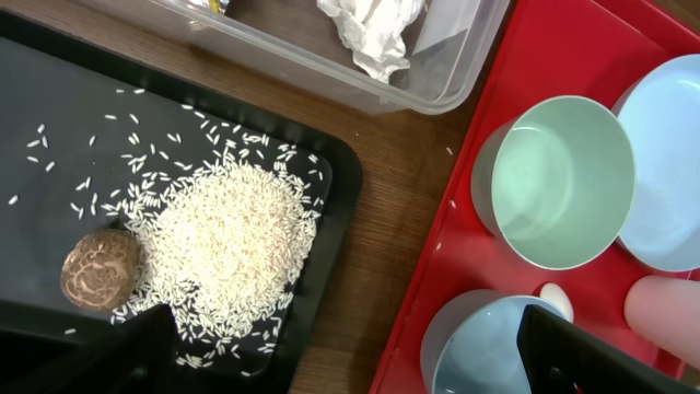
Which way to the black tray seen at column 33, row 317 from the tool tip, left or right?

left

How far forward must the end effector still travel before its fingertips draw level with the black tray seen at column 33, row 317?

about 8.8 centimetres

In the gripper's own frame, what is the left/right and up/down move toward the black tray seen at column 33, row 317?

left 19.2 centimetres / down 8.7 centimetres

